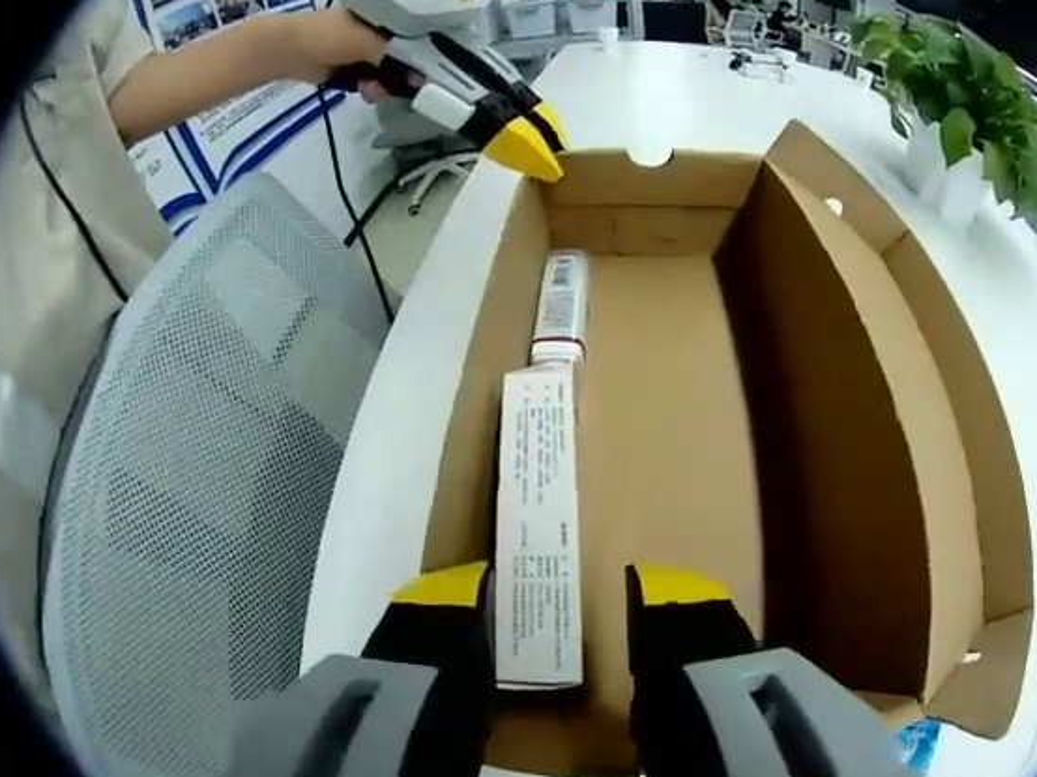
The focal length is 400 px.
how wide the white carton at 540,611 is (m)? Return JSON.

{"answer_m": 0.026}

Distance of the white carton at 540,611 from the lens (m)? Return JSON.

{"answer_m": 0.110}

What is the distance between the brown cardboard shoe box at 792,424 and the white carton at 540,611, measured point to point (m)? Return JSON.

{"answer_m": 0.151}

